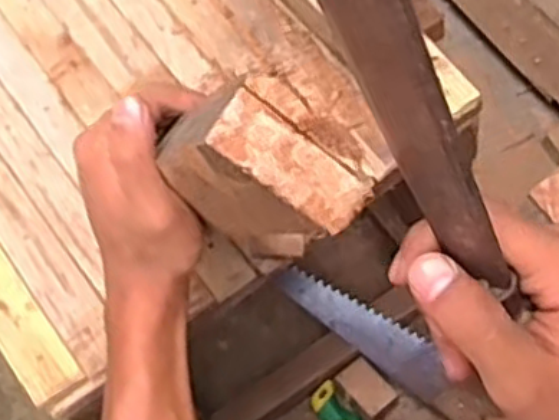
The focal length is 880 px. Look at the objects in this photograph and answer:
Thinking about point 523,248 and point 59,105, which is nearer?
point 523,248

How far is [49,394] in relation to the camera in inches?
24.00

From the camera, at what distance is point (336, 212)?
31.0 centimetres

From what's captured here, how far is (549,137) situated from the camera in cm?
104.8

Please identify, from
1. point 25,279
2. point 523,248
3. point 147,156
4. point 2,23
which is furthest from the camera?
point 2,23

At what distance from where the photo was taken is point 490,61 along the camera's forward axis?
109.9 cm

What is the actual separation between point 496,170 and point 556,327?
78.4cm

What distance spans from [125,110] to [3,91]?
0.305 meters

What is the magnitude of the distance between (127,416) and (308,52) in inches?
13.10

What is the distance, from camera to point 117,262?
0.468 metres

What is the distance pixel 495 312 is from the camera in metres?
0.307

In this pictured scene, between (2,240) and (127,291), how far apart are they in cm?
22.0

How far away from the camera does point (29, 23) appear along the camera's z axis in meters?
0.719

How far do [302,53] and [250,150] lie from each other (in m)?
0.382

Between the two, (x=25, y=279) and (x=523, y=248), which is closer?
(x=523, y=248)

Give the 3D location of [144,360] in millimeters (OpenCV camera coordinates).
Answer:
(-68, 76, 455)

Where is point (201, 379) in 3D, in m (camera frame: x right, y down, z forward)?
(-0.087, 0.192, 1.010)

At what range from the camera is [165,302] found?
471 millimetres

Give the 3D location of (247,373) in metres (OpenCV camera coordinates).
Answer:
(-0.035, 0.185, 1.004)

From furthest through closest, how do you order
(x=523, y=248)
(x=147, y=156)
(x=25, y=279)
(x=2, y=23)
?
(x=2, y=23), (x=25, y=279), (x=147, y=156), (x=523, y=248)

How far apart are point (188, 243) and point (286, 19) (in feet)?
0.919

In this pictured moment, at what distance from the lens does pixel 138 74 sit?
69.1 cm
